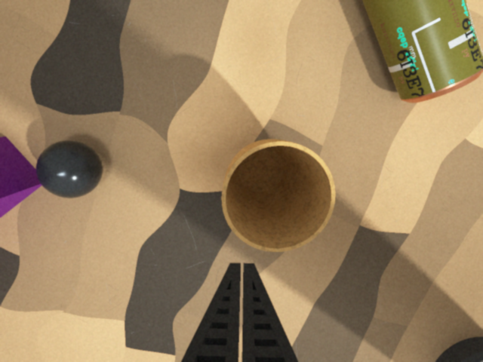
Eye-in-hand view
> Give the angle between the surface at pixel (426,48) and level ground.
35°
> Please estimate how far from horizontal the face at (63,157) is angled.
35°
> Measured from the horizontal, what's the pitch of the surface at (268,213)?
83°
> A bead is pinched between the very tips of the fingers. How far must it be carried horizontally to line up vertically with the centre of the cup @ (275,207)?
2.5 cm
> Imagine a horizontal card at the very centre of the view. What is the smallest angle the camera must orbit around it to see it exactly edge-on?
78°
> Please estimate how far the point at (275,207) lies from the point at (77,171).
14.1 cm
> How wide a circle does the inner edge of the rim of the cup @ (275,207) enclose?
5.7 cm
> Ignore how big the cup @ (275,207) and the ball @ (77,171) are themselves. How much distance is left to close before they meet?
9.5 cm
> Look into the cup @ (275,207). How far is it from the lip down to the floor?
8.8 cm
